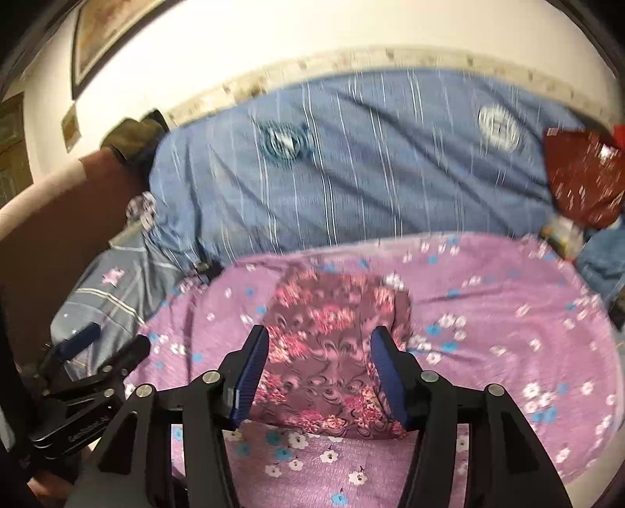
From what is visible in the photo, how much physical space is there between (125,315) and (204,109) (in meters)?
0.774

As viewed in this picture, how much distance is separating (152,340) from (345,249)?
0.485 metres

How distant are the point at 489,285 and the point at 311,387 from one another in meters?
0.355

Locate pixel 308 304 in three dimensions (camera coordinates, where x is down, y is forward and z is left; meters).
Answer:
(0.062, 0.397, 0.015)

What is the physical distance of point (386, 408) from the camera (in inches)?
9.07

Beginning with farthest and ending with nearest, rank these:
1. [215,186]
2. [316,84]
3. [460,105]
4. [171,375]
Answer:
[215,186] → [316,84] → [460,105] → [171,375]

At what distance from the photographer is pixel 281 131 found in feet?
1.667

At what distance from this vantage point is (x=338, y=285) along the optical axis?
1.363 feet

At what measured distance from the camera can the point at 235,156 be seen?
548 millimetres

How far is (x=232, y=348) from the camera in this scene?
1.255ft

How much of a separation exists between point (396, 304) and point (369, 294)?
4.8cm

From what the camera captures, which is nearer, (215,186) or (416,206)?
(416,206)

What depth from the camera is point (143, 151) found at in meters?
0.644

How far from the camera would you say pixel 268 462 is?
22.2 centimetres

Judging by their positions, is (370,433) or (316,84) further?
(316,84)

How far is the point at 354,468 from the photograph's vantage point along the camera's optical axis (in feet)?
0.661

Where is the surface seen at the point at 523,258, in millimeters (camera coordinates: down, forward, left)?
(-20, 393, -469)

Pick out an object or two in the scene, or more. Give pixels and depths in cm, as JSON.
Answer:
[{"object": "folded maroon floral-print garment", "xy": [332, 351], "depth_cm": 30.5}]
